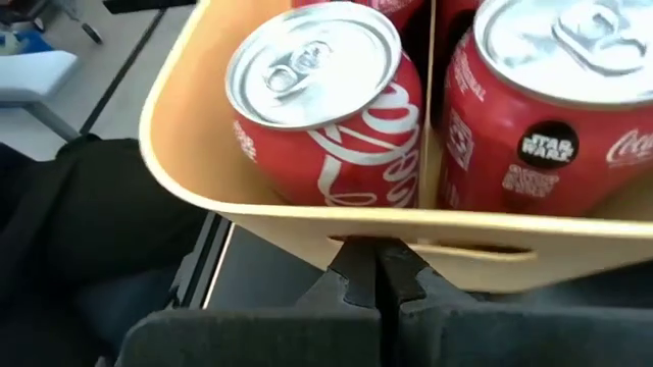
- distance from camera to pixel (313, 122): 9.1 cm.
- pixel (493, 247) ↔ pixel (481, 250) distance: 0.4 cm.
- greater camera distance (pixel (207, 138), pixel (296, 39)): Pixel (207, 138).
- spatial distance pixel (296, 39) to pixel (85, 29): 265.3 cm.
